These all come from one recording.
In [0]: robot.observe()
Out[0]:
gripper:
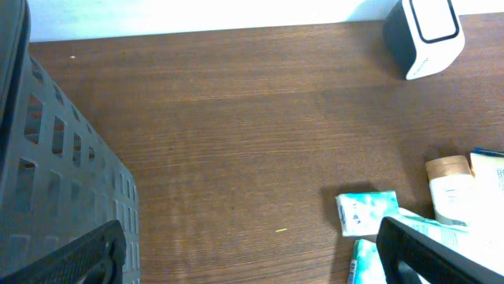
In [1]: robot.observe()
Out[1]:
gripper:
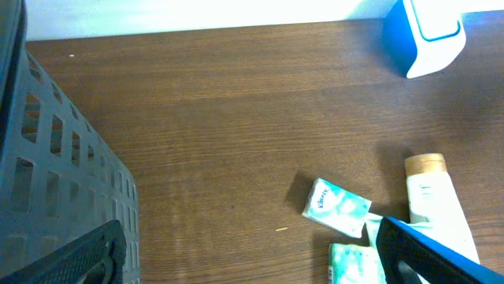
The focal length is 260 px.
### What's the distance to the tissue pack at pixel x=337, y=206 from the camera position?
From the lens, the tissue pack at pixel x=337, y=206 is about 32.9 centimetres away.

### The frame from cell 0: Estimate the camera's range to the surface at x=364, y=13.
The distance from the camera to the surface at x=364, y=13 comes out to 48.9 centimetres.

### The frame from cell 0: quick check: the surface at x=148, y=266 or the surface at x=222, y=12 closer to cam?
Looking at the surface at x=148, y=266 and the surface at x=222, y=12, the camera sits closer to the surface at x=148, y=266.

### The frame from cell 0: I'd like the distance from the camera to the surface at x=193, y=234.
The surface at x=193, y=234 sits 34.4 centimetres from the camera.

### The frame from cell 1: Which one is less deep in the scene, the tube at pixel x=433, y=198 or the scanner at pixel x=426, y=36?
Between the tube at pixel x=433, y=198 and the scanner at pixel x=426, y=36, the one closer to the camera is the tube.

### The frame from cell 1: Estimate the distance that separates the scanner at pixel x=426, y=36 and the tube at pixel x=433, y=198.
The tube at pixel x=433, y=198 lies at a distance from the scanner at pixel x=426, y=36 of about 25.1 centimetres.

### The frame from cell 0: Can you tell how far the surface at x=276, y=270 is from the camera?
The picture puts the surface at x=276, y=270 at a depth of 33.1 centimetres.

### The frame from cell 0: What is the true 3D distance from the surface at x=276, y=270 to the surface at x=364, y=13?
The distance from the surface at x=276, y=270 to the surface at x=364, y=13 is 48.0 centimetres.

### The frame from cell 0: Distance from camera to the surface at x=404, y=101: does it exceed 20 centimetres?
yes

